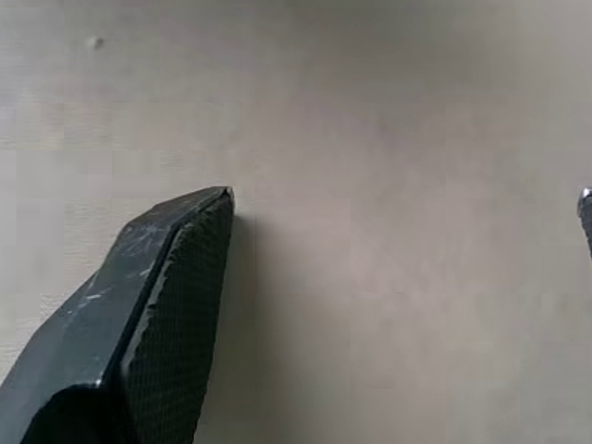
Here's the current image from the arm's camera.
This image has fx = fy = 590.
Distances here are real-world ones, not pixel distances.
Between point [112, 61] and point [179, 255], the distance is two inches.
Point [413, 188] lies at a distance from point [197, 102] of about two inches.
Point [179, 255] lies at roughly three inches from the camera.
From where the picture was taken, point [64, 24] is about four inches away.
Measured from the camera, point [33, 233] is four inches away.
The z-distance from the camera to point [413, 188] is five inches.
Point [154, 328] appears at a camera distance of three inches.
